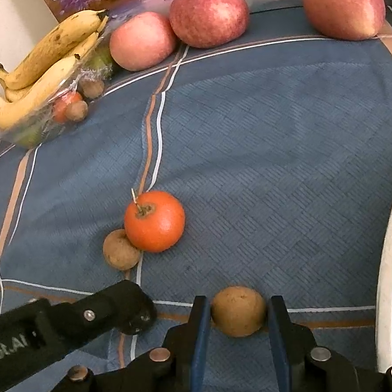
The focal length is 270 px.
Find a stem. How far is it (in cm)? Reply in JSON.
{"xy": [139, 209], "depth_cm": 14.1}
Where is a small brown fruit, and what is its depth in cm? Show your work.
Pixel: (238, 311)
Endpoints: (238, 285), (238, 337)
Span in the image = 337 - 285 = 52 px
Real span ≈ 2.5 cm
Depth = focal length × real span / span in the image = 270 × 2.5 / 52 = 13.0 cm
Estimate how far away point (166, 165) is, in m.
0.181
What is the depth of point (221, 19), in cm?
18.5
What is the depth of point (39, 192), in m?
0.229
